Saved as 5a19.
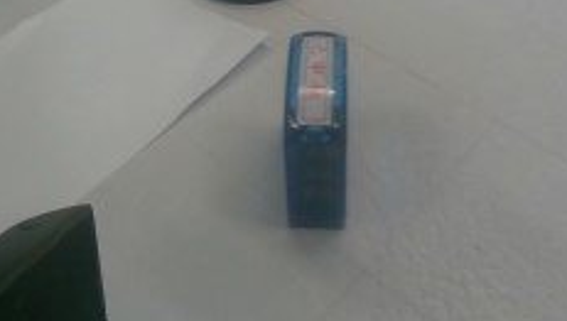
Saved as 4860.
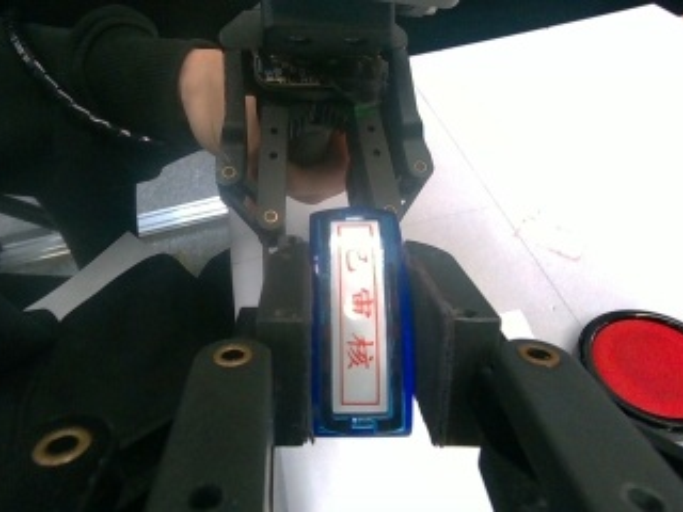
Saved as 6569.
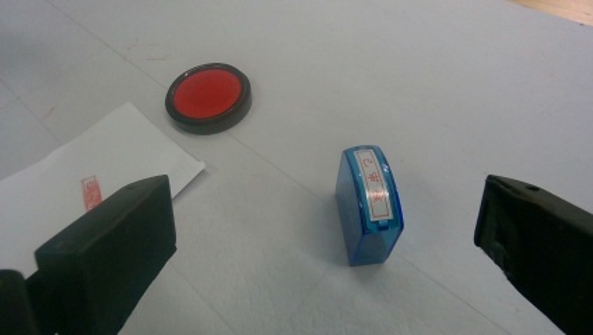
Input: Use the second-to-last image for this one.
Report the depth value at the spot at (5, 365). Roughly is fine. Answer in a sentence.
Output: The camera is separated from the spot at (5, 365) by 29 centimetres.
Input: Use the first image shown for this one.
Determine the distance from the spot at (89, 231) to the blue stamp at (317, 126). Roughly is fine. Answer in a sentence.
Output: The straight-line distance between the spot at (89, 231) and the blue stamp at (317, 126) is 8 centimetres.
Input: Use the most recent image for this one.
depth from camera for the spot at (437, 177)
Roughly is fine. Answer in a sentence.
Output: The spot at (437, 177) appears at a camera distance of 20 centimetres.
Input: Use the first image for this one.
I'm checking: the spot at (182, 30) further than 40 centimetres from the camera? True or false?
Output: false
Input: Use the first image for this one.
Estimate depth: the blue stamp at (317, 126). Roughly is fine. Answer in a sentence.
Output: From the look of it, the blue stamp at (317, 126) is 16 centimetres from the camera.
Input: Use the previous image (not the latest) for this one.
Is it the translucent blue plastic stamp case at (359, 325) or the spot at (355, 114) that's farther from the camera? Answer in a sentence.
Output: In terms of distance to the camera, between the translucent blue plastic stamp case at (359, 325) and the spot at (355, 114) the larger belongs to the spot at (355, 114).
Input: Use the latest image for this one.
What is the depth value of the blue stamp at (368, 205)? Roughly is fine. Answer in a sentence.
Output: The camera is separated from the blue stamp at (368, 205) by 14 centimetres.
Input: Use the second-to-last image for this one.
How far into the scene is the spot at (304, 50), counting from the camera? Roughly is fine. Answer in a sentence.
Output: The depth of the spot at (304, 50) is 16 centimetres.
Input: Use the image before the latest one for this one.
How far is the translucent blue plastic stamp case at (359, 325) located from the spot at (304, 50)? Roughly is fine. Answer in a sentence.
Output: A straight line from the translucent blue plastic stamp case at (359, 325) to the spot at (304, 50) would be 11 centimetres long.
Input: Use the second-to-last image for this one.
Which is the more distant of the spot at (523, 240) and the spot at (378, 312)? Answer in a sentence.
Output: Measured from the camera, the farther of the spot at (523, 240) and the spot at (378, 312) is the spot at (523, 240).
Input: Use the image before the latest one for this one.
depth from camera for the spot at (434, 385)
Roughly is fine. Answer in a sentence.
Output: The camera is separated from the spot at (434, 385) by 8 centimetres.
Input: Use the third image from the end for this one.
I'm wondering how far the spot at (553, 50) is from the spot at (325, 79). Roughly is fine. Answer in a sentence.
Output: The spot at (325, 79) and the spot at (553, 50) sit about 14 centimetres from each other.
